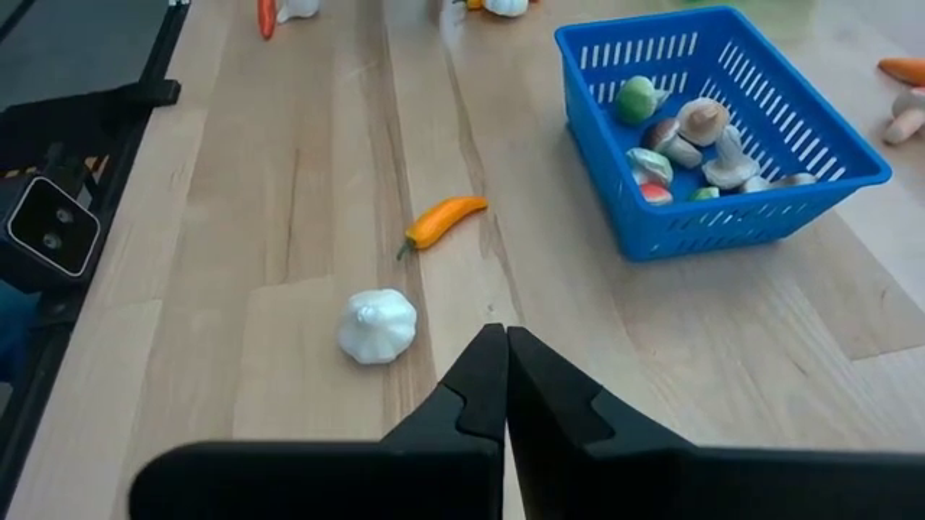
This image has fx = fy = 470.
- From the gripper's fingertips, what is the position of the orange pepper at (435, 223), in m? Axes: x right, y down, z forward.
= (-0.026, -0.041, 0.148)
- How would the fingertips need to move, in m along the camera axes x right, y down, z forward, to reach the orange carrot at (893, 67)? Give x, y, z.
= (0.288, -0.156, 0.217)
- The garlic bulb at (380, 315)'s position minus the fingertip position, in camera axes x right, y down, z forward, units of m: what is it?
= (-0.048, 0.004, 0.100)
